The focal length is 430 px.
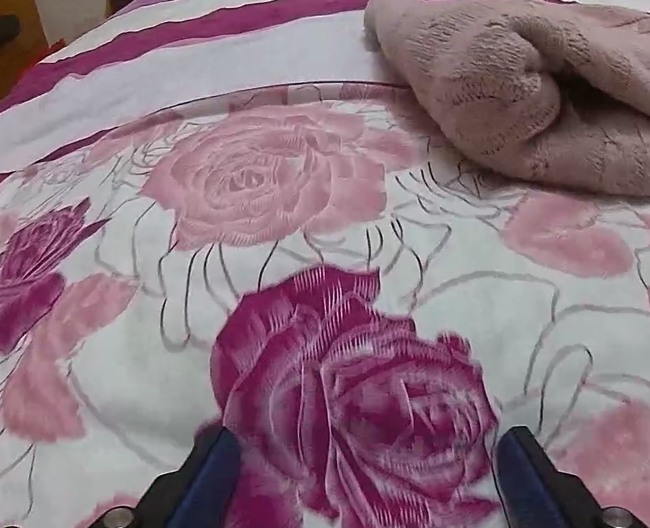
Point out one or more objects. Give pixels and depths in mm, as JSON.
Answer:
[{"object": "folded dusty-pink knitted sweater", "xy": [588, 87], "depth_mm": 144}, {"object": "rose-patterned bedspread", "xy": [92, 245], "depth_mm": 161}]

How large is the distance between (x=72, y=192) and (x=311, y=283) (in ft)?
0.505

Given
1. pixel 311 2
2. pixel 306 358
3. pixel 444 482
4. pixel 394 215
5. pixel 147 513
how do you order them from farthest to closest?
pixel 311 2
pixel 394 215
pixel 306 358
pixel 444 482
pixel 147 513

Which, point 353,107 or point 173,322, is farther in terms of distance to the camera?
point 353,107

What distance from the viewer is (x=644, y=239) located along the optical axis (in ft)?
0.441

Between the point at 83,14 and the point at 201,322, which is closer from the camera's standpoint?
the point at 201,322

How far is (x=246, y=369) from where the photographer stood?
11.5cm

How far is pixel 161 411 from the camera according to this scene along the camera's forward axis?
0.109 meters

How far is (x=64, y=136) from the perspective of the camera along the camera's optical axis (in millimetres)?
263

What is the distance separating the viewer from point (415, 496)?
0.289 ft

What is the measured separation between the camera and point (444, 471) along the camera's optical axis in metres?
0.091

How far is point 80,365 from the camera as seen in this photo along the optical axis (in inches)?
4.83

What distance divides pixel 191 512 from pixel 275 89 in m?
0.223

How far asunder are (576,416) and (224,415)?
97 millimetres

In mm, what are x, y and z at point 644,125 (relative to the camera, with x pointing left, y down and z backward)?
(-136, -67, -141)

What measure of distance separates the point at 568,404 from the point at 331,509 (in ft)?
0.228

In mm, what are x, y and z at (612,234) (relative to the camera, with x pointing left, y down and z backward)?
(-110, -15, -137)

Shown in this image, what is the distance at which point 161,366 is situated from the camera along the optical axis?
0.391 ft
